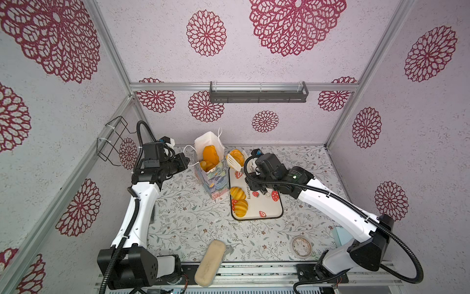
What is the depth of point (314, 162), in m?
1.15
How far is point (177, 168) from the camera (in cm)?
68.8
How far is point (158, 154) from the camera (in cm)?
59.9
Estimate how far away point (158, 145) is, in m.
0.60
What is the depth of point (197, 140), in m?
0.91
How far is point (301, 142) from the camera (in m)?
1.29
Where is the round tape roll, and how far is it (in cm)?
(301, 247), 83.2 cm
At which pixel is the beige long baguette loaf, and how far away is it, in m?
(214, 252), 0.792 m
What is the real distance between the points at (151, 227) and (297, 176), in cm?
74.7
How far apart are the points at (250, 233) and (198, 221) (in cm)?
26.1
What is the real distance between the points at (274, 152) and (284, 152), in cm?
6.7
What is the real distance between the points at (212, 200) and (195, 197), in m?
0.10
